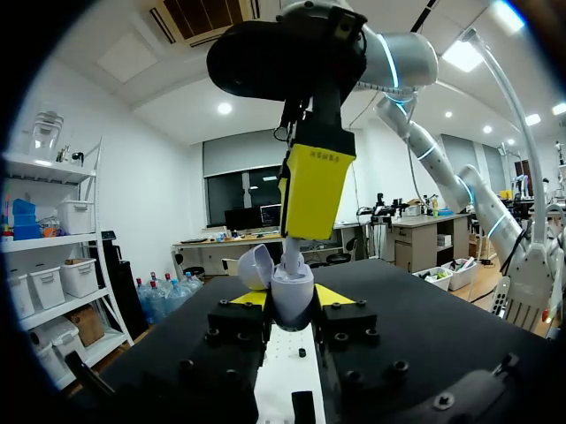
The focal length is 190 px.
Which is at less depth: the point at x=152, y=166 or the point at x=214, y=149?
the point at x=152, y=166
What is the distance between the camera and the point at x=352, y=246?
roughly 1.93 m
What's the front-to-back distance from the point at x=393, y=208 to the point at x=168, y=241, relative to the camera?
roughly 0.36 m
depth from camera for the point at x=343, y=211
roughly 3.00 m
